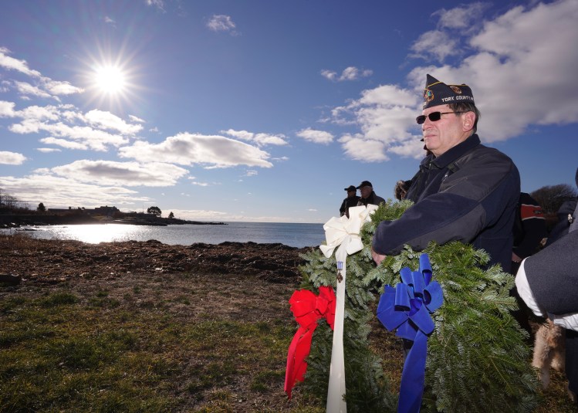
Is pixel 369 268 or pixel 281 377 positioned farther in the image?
pixel 281 377

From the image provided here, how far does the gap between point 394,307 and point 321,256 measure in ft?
3.21

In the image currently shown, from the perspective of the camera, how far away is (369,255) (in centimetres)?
237

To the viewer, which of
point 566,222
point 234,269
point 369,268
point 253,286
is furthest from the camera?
point 234,269

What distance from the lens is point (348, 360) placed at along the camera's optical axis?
8.29 ft

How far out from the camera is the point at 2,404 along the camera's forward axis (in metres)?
3.72

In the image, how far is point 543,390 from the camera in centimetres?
443

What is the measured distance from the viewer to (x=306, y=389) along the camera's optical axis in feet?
9.18

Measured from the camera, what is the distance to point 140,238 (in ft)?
181

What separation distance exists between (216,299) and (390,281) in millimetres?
7610

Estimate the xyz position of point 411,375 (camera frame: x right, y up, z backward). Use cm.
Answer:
(67, -93, -177)

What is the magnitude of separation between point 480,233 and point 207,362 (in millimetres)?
4654

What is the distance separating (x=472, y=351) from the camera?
1.65m

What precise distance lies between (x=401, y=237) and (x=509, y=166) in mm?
786

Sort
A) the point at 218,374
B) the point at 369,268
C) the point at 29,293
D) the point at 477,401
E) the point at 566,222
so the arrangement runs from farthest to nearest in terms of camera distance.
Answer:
1. the point at 29,293
2. the point at 218,374
3. the point at 566,222
4. the point at 369,268
5. the point at 477,401

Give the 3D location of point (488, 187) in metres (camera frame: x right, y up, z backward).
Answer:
(1.09, 0.10, -1.77)

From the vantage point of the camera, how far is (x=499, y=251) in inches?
80.8

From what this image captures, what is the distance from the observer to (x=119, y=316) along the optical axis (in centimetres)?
707

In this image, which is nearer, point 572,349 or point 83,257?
point 572,349

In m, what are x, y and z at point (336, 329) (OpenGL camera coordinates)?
(0.33, -0.86, -2.26)

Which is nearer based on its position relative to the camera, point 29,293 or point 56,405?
point 56,405

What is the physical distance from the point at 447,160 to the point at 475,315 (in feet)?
3.54

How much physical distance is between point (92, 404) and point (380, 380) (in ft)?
11.6
